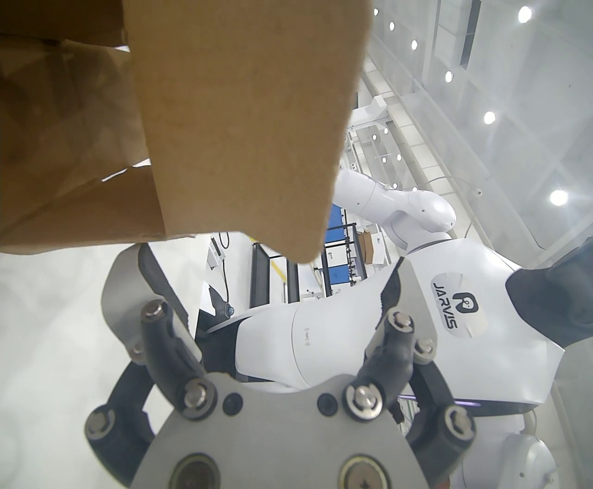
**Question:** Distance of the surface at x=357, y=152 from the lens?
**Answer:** Along the camera's viewing axis, the surface at x=357, y=152 is 5.57 m out.

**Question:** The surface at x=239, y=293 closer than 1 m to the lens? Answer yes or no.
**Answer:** No.

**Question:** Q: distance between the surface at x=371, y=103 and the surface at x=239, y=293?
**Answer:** The actual distance between the surface at x=371, y=103 and the surface at x=239, y=293 is close to 5.80 m.

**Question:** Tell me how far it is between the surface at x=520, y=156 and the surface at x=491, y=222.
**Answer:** The surface at x=520, y=156 and the surface at x=491, y=222 are 1.24 m apart.

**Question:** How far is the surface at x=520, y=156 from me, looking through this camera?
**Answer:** Along the camera's viewing axis, the surface at x=520, y=156 is 3.16 m out.

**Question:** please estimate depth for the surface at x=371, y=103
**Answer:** The camera sees the surface at x=371, y=103 at a depth of 5.30 m.

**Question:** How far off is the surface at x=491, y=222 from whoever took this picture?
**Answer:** The surface at x=491, y=222 sits 3.94 m from the camera.

